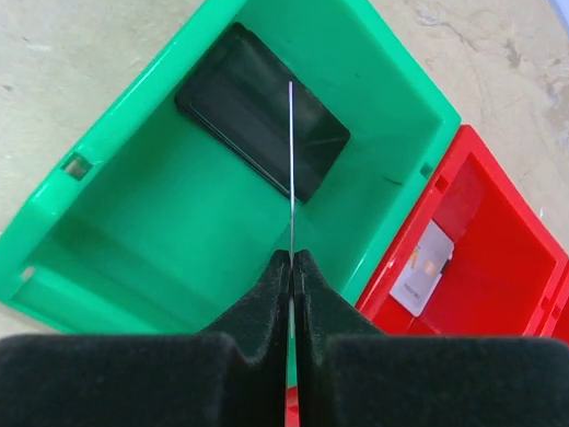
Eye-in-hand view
Tell me the distance between the camera and the black slab at <260, 108>.
A) 234mm B) 380mm
Answer: A)
Tell me the distance between the camera and the green bin at <146, 229>.
A) 216mm B) 378mm
Answer: A)
Tell me the distance between the camera and the pale card at <420, 267>.
A) 289mm B) 140mm
Answer: A)
Tell me the distance between the camera and pixel <33, 207>.
A) 74mm B) 132mm C) 237mm
Answer: B)
